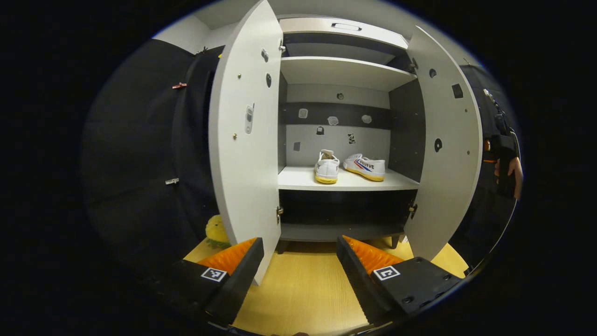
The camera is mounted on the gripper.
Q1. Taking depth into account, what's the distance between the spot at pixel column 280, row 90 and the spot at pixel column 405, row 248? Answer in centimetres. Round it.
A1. 86 centimeters

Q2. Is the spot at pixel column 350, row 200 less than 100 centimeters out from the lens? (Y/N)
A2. Y

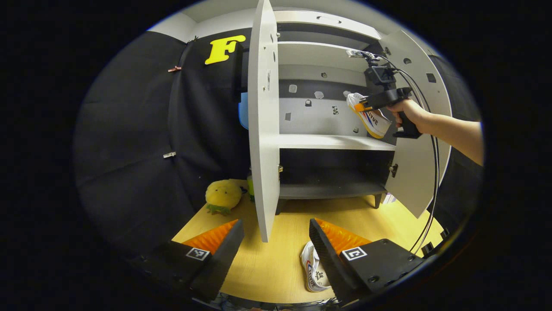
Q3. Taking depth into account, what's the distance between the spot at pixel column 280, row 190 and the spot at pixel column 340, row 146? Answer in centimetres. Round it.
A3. 27 centimeters

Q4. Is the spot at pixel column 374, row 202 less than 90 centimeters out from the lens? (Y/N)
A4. Y

